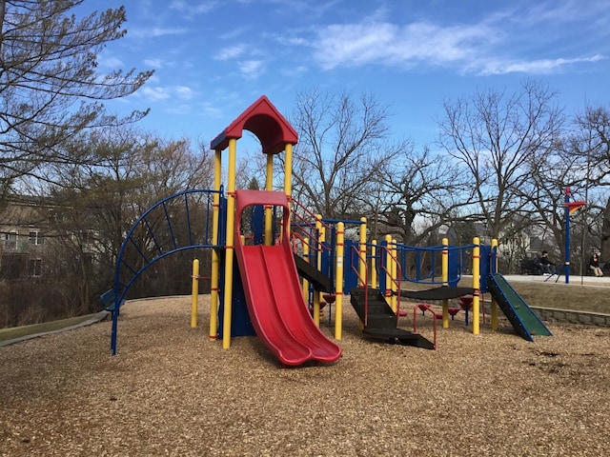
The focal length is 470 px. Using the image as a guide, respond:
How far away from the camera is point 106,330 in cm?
864

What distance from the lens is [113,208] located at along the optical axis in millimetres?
18156

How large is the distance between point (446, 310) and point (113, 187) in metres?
11.0

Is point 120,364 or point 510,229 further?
point 510,229

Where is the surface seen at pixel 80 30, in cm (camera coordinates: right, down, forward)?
(-417, -367, 873)

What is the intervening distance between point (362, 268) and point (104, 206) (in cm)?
904

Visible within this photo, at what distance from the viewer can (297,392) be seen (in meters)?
4.92

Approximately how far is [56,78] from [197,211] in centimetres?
1726

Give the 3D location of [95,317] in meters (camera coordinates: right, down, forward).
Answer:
(-4.69, 2.00, 10.55)

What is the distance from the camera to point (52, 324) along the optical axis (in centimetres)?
1048

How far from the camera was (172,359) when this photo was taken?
6.31m

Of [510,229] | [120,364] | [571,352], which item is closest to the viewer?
[120,364]

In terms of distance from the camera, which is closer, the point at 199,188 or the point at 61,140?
the point at 61,140

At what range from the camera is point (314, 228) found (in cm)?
886

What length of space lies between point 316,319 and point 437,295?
2200 mm

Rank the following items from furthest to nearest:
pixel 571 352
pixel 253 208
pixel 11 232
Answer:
1. pixel 11 232
2. pixel 253 208
3. pixel 571 352

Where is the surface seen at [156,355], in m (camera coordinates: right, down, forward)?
(-2.05, 1.76, 6.51)

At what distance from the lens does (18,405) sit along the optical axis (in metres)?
4.37

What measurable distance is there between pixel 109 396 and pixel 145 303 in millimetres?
9666

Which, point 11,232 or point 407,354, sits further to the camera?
point 11,232

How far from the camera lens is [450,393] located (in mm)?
4949

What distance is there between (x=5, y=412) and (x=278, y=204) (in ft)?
14.2

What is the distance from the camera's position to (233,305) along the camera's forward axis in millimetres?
7789
